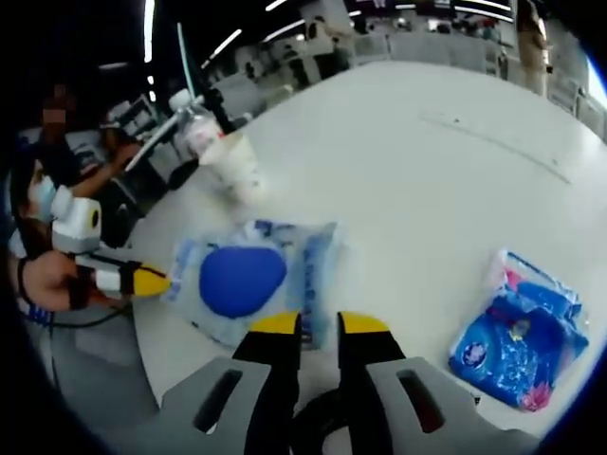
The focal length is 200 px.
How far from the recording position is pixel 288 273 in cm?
16.2

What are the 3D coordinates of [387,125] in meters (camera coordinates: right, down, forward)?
(0.119, -0.154, 0.275)

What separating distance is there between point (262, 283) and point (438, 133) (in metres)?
0.297

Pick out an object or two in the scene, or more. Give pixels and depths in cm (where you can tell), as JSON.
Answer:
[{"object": "white table", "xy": [426, 171], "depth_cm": 19.3}, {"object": "blue pouch", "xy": [517, 331]}]

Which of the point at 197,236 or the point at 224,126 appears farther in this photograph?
the point at 224,126

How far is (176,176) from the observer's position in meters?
0.408

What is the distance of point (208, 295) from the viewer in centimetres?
17.1

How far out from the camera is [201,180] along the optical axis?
37.7 cm

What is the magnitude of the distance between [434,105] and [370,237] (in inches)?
12.63

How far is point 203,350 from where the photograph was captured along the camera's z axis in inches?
5.72

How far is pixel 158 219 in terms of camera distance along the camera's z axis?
35.6cm

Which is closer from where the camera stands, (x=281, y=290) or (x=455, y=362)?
(x=455, y=362)

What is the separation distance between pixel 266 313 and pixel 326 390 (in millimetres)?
77

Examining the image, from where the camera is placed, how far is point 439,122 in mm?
244

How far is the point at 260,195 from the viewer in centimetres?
25.7

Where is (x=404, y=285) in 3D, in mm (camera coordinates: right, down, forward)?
(68, 46, 133)

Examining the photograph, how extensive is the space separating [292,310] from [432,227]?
0.134m

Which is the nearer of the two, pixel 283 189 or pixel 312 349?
pixel 312 349
